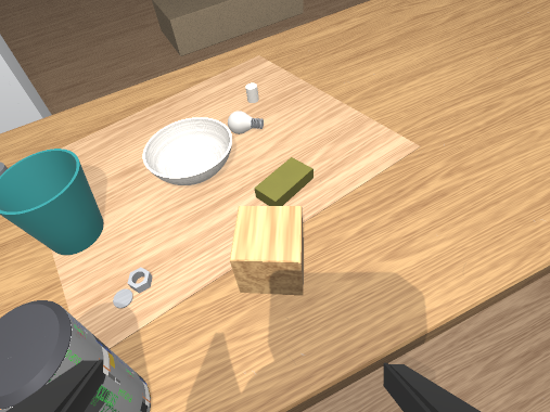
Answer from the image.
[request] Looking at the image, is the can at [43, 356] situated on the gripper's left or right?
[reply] left
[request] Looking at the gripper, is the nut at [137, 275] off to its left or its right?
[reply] left
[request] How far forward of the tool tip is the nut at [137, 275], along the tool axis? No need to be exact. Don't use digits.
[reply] two hundred fifty-eight millimetres
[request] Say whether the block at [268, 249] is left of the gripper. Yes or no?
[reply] no
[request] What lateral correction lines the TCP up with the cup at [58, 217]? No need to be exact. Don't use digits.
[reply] left by one hundred sixty-three millimetres
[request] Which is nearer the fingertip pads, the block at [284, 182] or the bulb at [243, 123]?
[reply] the block
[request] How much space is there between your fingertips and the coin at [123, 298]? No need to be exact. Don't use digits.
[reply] two hundred seventy-three millimetres
